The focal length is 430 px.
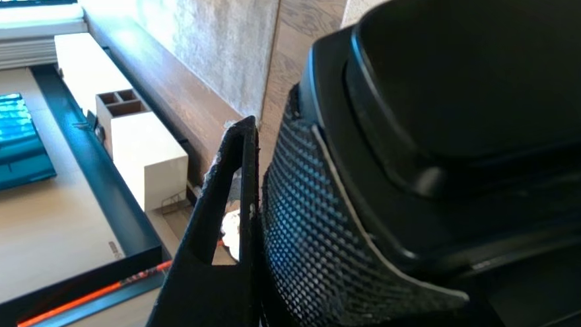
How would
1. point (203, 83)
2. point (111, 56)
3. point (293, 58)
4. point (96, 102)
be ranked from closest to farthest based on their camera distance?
1. point (293, 58)
2. point (203, 83)
3. point (96, 102)
4. point (111, 56)

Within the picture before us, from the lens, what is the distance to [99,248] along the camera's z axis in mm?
2540

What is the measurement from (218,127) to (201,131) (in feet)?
1.088

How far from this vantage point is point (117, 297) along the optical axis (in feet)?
7.573

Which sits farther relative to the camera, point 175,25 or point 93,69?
point 93,69

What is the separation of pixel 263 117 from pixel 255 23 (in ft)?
1.463

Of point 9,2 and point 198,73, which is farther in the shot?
point 9,2

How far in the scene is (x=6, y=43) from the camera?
386.1cm

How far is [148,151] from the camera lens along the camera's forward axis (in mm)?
2699

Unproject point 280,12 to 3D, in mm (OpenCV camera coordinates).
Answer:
(-45, -644, 1810)

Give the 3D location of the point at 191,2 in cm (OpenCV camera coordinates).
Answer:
(-57.6, -93.5, 241.5)

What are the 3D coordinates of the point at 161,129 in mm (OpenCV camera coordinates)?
(-900, -233, 2902)

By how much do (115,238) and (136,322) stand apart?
0.646 metres

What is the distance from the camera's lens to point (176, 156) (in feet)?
8.866

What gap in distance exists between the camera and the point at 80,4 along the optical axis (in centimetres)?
439.7

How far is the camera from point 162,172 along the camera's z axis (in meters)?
2.695

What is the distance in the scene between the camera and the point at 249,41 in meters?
2.052

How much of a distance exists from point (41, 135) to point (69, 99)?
603 millimetres

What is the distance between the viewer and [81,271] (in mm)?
2387

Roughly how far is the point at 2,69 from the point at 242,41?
315.5 cm

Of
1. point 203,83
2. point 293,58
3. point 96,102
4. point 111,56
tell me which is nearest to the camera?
point 293,58

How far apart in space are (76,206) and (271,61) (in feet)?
5.731

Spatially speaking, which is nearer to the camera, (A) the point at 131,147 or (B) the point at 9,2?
(A) the point at 131,147
